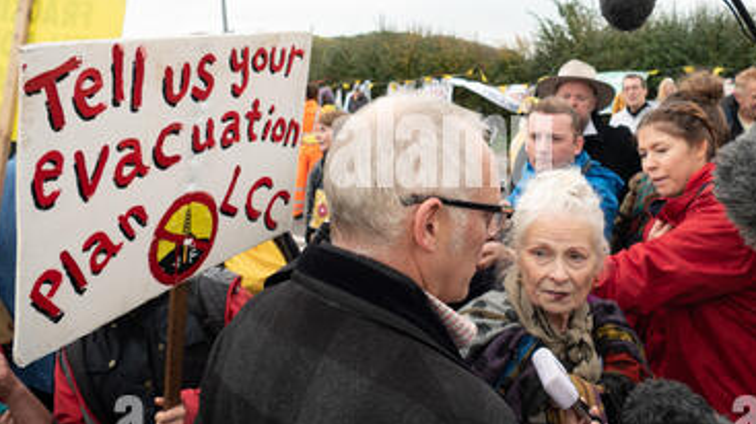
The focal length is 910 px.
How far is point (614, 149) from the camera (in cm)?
354.4
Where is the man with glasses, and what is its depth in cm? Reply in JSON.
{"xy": [371, 313], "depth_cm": 125.3}
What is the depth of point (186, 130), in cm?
174.5
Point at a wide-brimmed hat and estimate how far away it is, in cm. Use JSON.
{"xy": [581, 77], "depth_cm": 370.0}
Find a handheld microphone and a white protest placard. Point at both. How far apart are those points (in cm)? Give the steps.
Handheld microphone: at (559, 383), depth ≈ 150.6 cm
White protest placard: at (145, 169), depth ≈ 165.5 cm
Offset in the image plane ≈ 81.8 cm
Depth offset = 165.5 - 150.6 = 14.9 cm
Distance = √(offset in the image plane² + depth offset²) = √(81.8² + 14.9²) = 83.1 cm
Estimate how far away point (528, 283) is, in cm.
194.7
